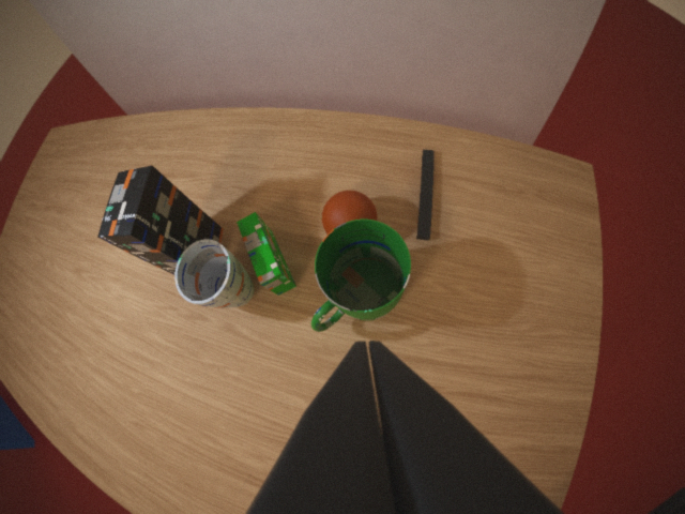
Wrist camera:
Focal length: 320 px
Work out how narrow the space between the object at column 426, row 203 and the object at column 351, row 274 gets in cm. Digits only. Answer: 5.6
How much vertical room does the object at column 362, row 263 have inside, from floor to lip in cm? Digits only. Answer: 12.0
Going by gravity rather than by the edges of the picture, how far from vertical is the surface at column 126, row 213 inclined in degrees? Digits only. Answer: 90
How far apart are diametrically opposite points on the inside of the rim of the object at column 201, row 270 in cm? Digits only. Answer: 7.2
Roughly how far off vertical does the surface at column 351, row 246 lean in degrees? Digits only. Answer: 2
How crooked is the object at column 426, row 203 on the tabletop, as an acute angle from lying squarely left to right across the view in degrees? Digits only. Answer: 81
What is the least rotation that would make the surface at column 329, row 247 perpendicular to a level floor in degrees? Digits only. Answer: 1
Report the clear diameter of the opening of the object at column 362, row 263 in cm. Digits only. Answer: 9.3
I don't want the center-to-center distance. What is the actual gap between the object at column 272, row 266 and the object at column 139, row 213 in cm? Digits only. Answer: 6.2
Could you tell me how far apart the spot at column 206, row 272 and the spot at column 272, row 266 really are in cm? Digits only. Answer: 10.8
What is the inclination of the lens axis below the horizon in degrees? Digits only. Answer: 71
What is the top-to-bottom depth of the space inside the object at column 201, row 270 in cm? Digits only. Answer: 10.6
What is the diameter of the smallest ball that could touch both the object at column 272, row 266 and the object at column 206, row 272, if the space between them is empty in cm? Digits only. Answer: 1.5
